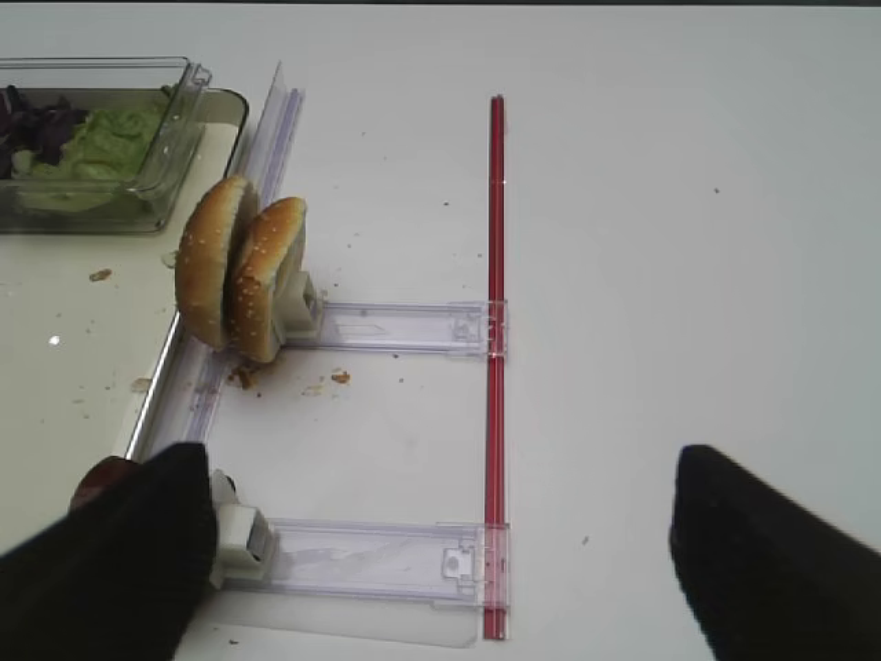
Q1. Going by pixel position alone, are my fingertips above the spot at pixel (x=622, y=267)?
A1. no

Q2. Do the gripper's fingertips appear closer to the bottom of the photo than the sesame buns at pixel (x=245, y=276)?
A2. yes

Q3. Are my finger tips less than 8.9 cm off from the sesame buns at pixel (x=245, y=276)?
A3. no

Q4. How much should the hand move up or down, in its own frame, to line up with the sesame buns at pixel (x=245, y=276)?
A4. 2.6 cm down

